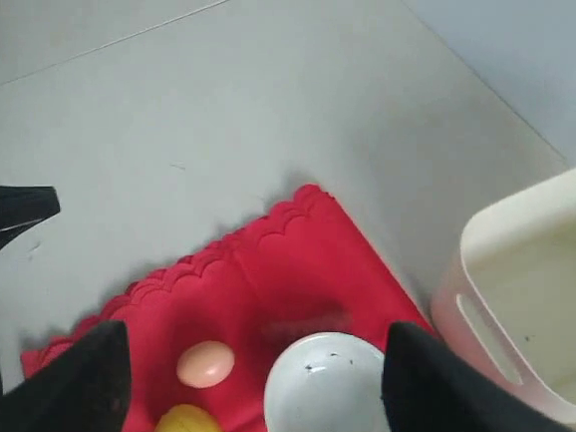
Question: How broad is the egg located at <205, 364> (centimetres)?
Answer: 5 cm or so.

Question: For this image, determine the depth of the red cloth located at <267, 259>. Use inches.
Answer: 22 in, roughly.

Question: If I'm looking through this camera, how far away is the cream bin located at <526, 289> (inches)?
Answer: I'd say 21 in.

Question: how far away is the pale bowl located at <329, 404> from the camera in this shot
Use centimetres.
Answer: Close to 48 cm.

